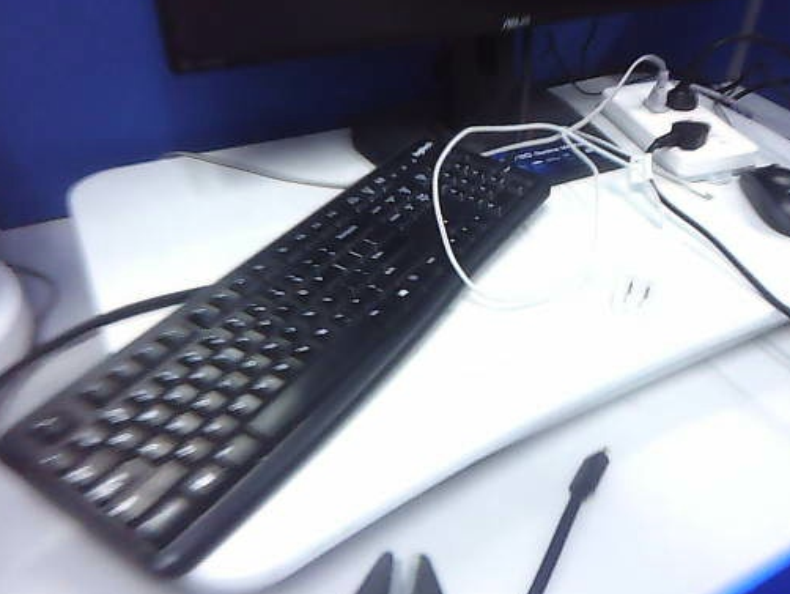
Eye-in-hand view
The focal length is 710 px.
Does the white power strip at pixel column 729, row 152 appear somewhere other than left of the photo's centre?

yes

If the black mouse were tagged 'small' and the keyboard at pixel column 172, row 438 tagged 'large', would the tags be wrong?

no

A person stands in front of the camera, facing it. Which of their hands, left or right, is farther from the white power strip?

right

If the robot shifts sideways to the camera's right, does it go away from or toward the black mouse?

toward

Claim one: the black mouse is bigger than the keyboard at pixel column 172, row 438. Claim two: the keyboard at pixel column 172, row 438 is bigger than the black mouse. Which claim is false, claim two or claim one?

claim one

Laying a cloth over one half of the frame, left or right, which half leaves the black mouse uncovered?

left

